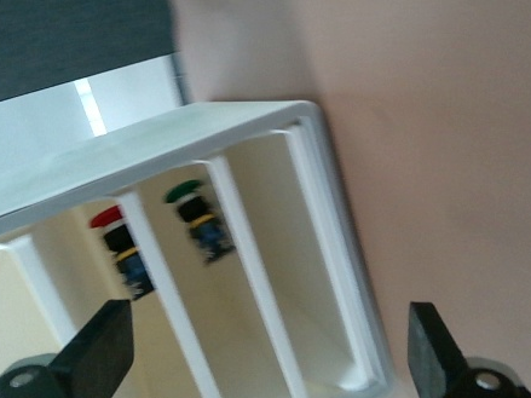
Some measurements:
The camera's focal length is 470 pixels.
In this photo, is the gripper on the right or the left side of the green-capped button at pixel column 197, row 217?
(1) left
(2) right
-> 2
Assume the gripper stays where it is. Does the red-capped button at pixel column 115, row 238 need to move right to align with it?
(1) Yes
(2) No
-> 1
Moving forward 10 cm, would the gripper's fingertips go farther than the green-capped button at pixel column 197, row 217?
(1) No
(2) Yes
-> 1
